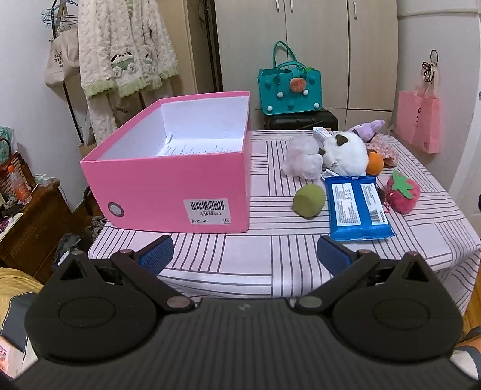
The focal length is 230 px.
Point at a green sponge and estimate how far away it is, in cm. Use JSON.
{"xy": [309, 199], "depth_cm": 27.0}
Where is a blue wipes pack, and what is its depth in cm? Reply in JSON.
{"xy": [356, 211], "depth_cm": 26.1}
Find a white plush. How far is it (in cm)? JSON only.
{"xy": [348, 159], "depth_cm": 31.9}
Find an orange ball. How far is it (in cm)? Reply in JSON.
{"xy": [376, 163], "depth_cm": 34.0}
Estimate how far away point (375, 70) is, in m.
1.006
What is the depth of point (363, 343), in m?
0.038
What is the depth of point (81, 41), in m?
0.553
